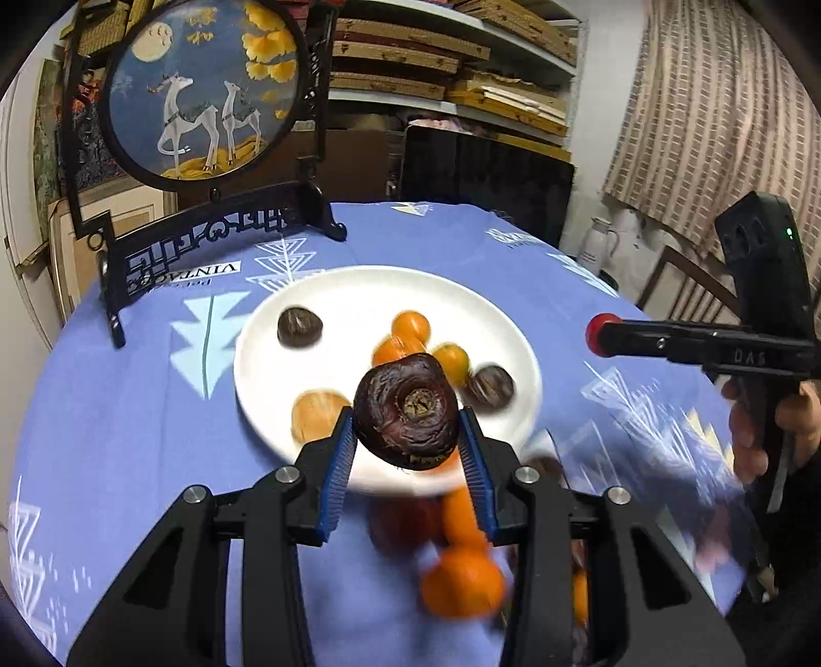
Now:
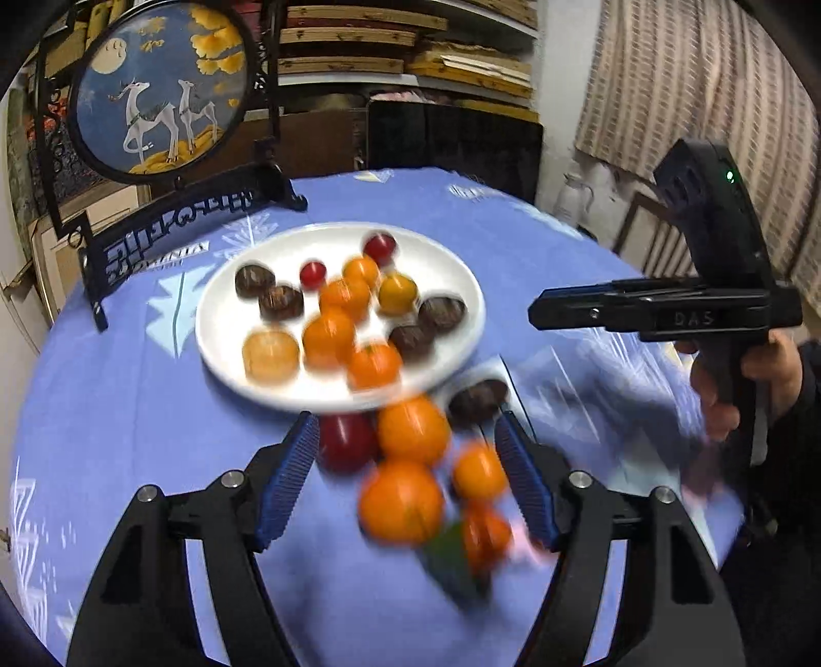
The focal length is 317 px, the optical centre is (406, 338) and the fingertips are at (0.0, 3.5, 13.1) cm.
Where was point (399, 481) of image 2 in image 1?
[467, 568]
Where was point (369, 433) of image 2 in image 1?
[432, 519]
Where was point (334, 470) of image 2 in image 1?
[392, 550]
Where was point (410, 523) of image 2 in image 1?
[476, 605]
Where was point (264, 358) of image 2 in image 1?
[319, 424]
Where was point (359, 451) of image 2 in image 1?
[420, 534]
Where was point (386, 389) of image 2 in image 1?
[447, 474]
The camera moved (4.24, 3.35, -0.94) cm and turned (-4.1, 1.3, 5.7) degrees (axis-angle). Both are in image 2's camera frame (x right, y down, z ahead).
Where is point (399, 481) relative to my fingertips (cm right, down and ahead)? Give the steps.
Same point in image 1: (467, 568)
Lens distortion: too large to triangulate
Depth ≈ 14.5 cm
Right of the camera ≈ -0.3 cm
Down from the camera ≈ 7.1 cm
Offset = (right, down, depth) − fingertips = (-0.3, 7.1, 14.5) − (0.0, 3.5, 13.1) = (-0.3, 3.6, 1.4) cm
Is that point where the fingertips would close? no
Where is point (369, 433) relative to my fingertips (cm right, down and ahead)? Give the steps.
Same point in image 1: (432, 519)
Lens distortion: too large to triangulate
Depth ≈ 17.5 cm
Right of the camera ≈ -2.1 cm
Down from the camera ≈ 5.5 cm
Offset = (right, down, depth) − fingertips = (-2.1, 5.5, 17.5) − (0.0, 3.5, 13.1) = (-2.1, 2.0, 4.4) cm
Is that point where the fingertips would close? no
